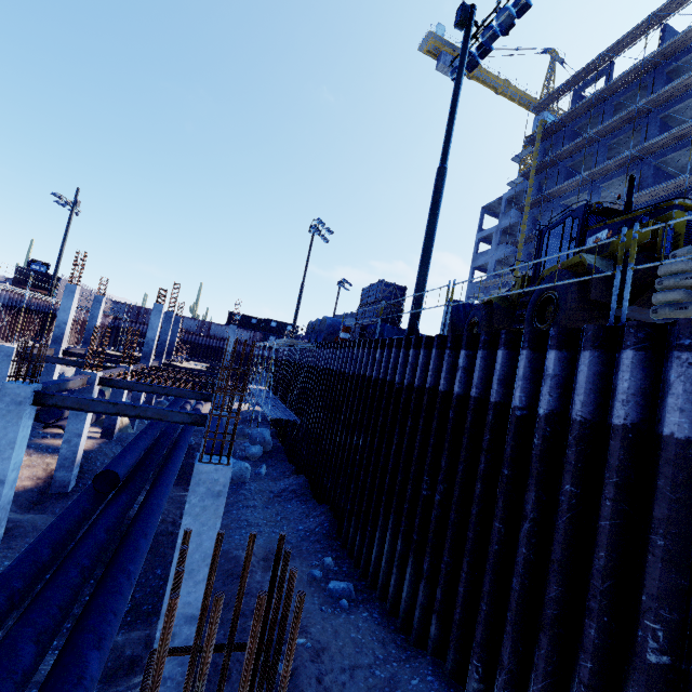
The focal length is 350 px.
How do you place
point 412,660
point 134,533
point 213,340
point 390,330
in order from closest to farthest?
point 412,660 < point 134,533 < point 390,330 < point 213,340

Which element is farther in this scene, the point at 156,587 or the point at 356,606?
the point at 156,587

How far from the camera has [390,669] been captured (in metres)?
5.74

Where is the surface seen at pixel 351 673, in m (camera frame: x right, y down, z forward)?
(0.10, 5.36, 5.67)

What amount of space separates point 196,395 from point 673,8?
45665 millimetres

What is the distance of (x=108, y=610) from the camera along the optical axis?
5941mm

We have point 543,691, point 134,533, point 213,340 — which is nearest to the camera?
point 543,691

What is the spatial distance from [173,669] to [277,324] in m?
56.2

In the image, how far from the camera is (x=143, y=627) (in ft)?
26.6

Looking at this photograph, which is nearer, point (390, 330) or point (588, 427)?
point (588, 427)

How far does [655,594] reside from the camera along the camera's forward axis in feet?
11.1

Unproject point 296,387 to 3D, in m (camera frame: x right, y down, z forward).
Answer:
(-2.86, 2.42, 20.09)

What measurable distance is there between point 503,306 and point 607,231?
11.3 feet

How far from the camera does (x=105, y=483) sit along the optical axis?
1048 centimetres

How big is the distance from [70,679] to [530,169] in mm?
46970

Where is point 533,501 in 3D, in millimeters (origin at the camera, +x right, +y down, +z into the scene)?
(2601, 2151, 4797)

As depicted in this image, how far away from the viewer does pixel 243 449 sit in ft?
61.2

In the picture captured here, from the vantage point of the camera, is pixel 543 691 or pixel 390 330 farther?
pixel 390 330

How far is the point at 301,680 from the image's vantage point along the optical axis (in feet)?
17.9

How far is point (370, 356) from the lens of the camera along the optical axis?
36.6 feet

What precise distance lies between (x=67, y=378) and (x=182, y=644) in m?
10.1

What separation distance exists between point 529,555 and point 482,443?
5.47ft

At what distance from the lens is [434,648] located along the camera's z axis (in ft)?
19.6
